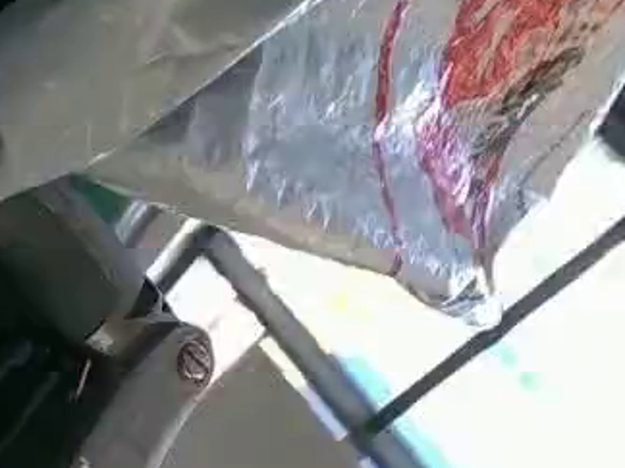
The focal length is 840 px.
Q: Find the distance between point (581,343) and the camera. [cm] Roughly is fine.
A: 263 cm from the camera.
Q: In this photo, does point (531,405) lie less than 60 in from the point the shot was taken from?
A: No
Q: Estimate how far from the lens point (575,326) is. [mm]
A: Its depth is about 2630 mm.
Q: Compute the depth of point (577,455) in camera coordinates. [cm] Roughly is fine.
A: Maybe 266 cm.
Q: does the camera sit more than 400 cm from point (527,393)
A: No
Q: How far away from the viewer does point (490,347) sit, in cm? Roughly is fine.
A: I'd estimate 274 cm.
